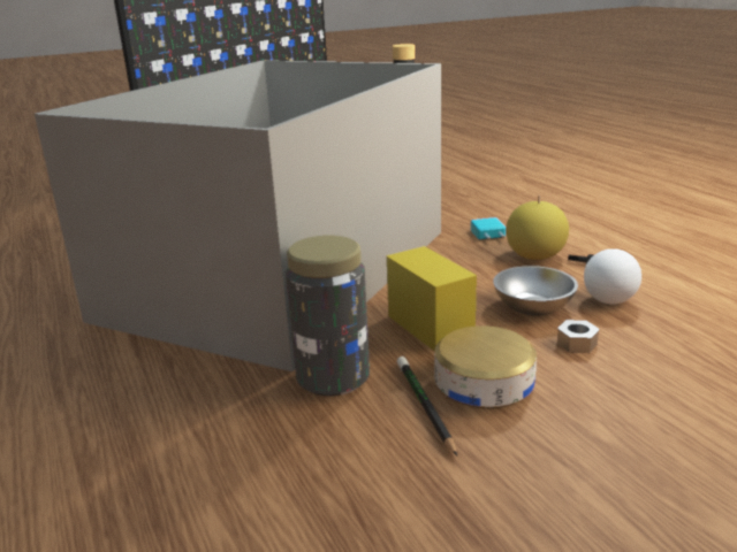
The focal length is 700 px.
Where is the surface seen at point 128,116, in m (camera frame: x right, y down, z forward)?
(-0.258, -0.171, 0.751)

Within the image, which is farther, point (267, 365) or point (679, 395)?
point (267, 365)

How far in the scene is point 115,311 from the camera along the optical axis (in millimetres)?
710

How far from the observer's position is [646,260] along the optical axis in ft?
2.716

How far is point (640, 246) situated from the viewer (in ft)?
2.846

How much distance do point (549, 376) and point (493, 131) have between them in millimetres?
963

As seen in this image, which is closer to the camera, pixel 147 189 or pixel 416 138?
pixel 147 189

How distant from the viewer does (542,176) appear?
1.162 meters

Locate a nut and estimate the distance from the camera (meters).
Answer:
[577,336], 0.636 meters

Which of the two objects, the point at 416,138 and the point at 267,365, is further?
the point at 416,138

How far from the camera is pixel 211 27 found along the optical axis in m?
1.115

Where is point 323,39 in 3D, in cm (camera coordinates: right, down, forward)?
(-9.1, -47.4, 140.0)

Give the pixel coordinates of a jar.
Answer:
[328, 314]

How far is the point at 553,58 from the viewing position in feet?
8.237

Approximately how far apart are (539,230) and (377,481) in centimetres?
41.2

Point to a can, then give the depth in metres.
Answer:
(485, 367), 0.560 metres

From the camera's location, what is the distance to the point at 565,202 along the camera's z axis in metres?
1.033

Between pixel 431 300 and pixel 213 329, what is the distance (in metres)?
0.206

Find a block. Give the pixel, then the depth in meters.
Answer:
(430, 294), 0.638 meters

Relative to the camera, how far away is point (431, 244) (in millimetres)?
904

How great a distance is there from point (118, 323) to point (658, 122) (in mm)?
1233
